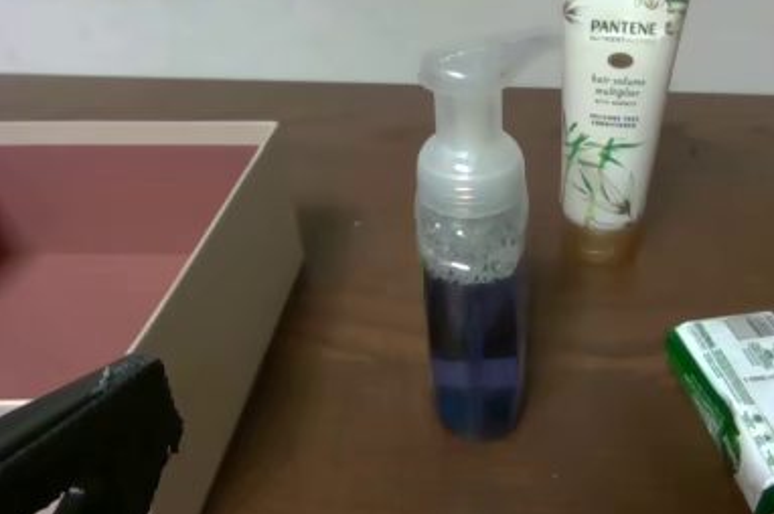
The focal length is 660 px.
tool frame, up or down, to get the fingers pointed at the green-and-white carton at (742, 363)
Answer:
Down
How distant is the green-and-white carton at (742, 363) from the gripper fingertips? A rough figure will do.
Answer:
229 millimetres
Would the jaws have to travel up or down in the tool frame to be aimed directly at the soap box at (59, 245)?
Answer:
Down
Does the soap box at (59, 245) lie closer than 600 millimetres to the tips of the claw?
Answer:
Yes
